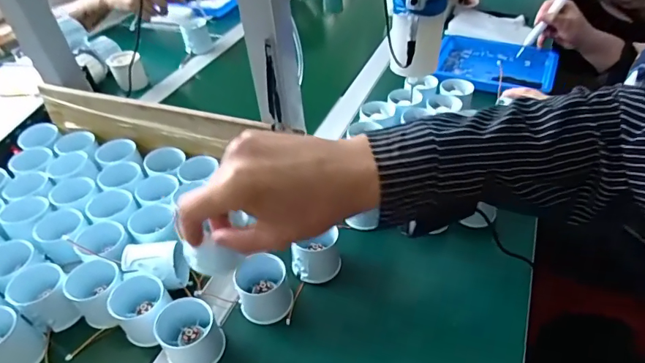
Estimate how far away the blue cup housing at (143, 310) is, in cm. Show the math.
Edges: (141, 273), (141, 347)
Physical size ≈ 7.4 cm
Size in pixels = 347 - 273 = 74 px
Focal length ≈ 430 px
Depth = focal length · physical size / size in pixels = 430 · 7.4 / 74 = 43.0 cm
